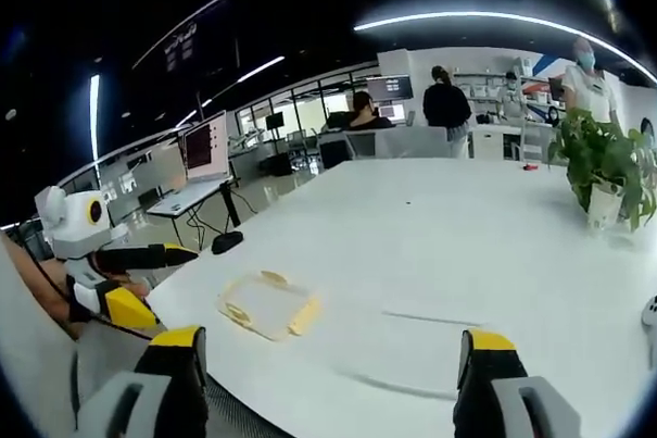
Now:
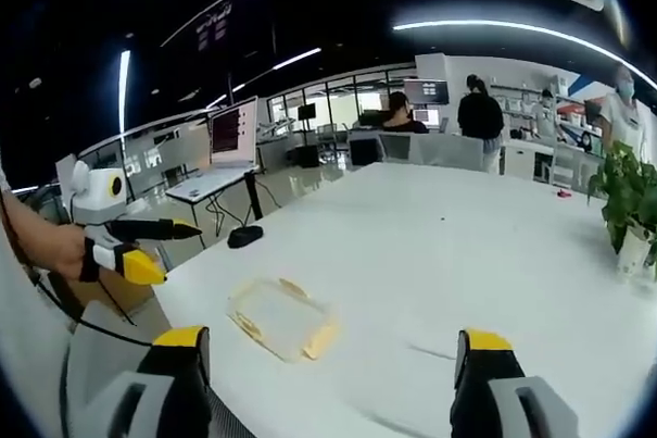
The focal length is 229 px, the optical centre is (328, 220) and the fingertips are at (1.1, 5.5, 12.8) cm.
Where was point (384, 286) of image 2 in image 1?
[359, 266]
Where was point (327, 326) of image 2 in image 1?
[310, 306]
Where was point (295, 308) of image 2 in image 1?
[280, 295]
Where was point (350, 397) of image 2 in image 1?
[334, 363]
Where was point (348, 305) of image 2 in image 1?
[326, 287]
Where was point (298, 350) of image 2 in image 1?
[285, 330]
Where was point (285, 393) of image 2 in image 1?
[276, 369]
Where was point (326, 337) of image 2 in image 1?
[310, 315]
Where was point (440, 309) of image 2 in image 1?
[414, 280]
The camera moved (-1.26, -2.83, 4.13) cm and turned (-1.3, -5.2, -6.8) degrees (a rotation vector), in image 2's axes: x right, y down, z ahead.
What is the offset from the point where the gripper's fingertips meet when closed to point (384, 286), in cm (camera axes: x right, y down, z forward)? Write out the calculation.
Match in image 1: (359, 266)
Lens distortion: too large to triangulate
Depth by eye ≈ 36.4 cm
Right of the camera ≈ 9.3 cm
Down from the camera ≈ 10.9 cm
Offset = (right, down, depth) - fingertips = (9.3, 10.9, 36.4) - (1.1, 5.5, 12.8) = (8.2, 5.4, 23.6) cm
Would the fingertips close on that exact spot? no
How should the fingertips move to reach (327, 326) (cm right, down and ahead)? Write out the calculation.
Match in image 1: (310, 306)
Lens distortion: too large to triangulate
Depth by eye ≈ 28.9 cm
Right of the camera ≈ -0.2 cm
Down from the camera ≈ 14.4 cm
Offset = (right, down, depth) - fingertips = (-0.2, 14.4, 28.9) - (1.1, 5.5, 12.8) = (-1.3, 8.9, 16.1) cm
Would the fingertips close on that exact spot? no
